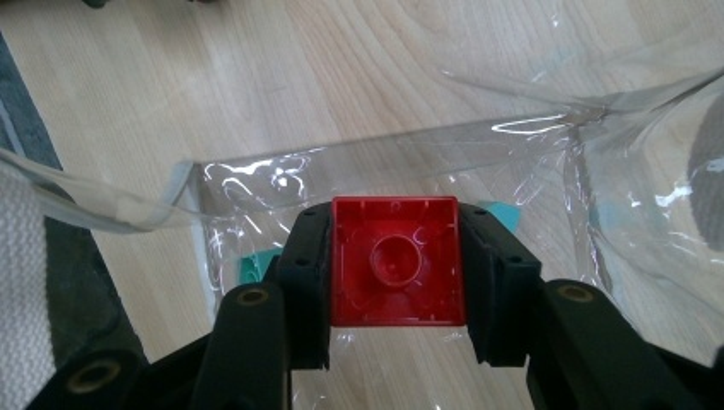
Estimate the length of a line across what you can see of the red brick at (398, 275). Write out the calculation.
True size ≈ 3.3 cm
Endpoints: (398, 197), (398, 325)
Size in the image = 325 − 197 = 128 px
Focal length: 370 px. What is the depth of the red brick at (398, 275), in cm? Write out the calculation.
Depth = focal length × true size / size in the image = 370 × 3.3 / 128 = 9.5 cm
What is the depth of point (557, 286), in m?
0.073
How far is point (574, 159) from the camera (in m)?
0.216
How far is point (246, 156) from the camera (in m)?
0.228
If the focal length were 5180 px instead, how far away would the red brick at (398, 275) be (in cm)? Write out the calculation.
Depth = focal length × true size / size in the image = 5180 × 3.3 / 128 = 133.5 cm
